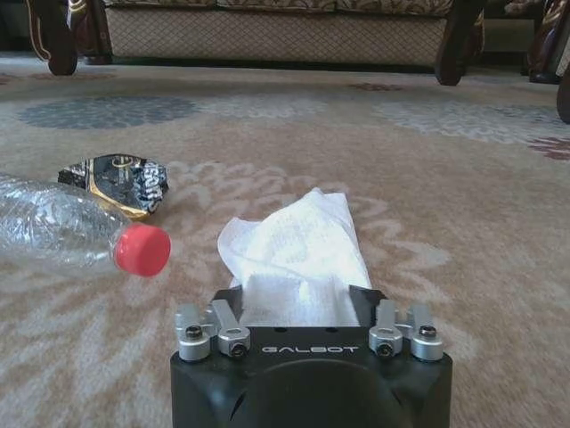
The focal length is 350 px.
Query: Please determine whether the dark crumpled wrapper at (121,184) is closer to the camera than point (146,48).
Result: Yes.
